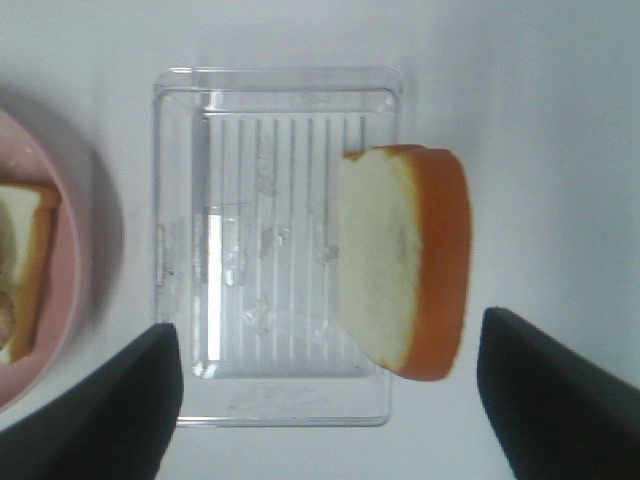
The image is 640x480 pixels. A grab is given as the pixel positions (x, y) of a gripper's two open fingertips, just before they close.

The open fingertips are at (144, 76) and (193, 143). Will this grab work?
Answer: Yes

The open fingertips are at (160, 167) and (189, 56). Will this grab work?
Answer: Yes

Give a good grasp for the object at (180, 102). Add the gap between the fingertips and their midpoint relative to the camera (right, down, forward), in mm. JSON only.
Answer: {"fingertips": [[154, 76], [197, 130]], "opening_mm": 40, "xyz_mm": [-86, -71, 300]}

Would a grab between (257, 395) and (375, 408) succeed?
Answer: No

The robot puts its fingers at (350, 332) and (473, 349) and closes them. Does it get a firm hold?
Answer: Yes

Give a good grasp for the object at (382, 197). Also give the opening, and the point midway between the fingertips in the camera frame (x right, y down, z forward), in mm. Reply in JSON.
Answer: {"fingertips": [[349, 277], [491, 285]], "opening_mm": 59, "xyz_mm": [42, 25, 208]}

